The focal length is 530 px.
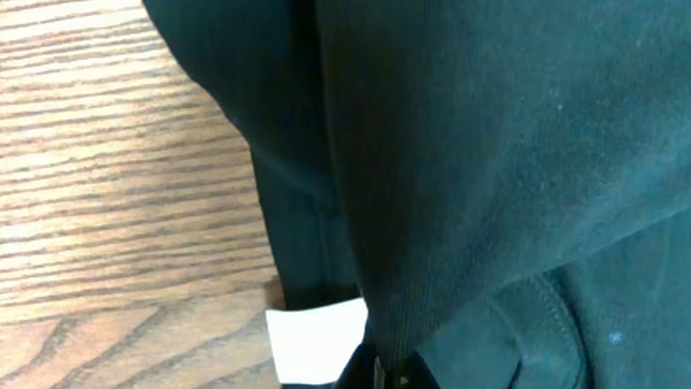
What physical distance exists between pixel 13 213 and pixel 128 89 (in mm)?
57

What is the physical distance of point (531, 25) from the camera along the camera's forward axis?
15.5cm

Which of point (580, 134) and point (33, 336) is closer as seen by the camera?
point (580, 134)

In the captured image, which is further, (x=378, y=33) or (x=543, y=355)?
(x=543, y=355)

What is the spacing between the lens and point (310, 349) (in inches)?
7.14

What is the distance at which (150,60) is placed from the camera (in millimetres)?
164

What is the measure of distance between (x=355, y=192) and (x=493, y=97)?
2.05 inches

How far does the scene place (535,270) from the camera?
0.17m

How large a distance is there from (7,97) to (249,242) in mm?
86

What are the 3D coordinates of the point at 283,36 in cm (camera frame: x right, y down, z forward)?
(-1.8, -4.8, 15.9)

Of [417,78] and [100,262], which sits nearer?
[417,78]

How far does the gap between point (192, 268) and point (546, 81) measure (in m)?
0.13

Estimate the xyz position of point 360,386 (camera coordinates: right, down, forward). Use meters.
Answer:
(0.002, 0.027, 0.076)

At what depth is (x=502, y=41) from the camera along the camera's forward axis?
0.16 metres

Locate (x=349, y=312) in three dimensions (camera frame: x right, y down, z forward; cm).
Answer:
(0.2, 3.9, 17.6)

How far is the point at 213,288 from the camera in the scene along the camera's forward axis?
0.593 ft

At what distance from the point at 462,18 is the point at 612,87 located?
0.170 feet

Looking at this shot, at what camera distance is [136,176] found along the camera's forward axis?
17.3 centimetres

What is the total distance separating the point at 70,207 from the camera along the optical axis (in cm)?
17.6

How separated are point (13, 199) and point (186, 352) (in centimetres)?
7.5

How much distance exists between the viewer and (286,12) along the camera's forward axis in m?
0.16
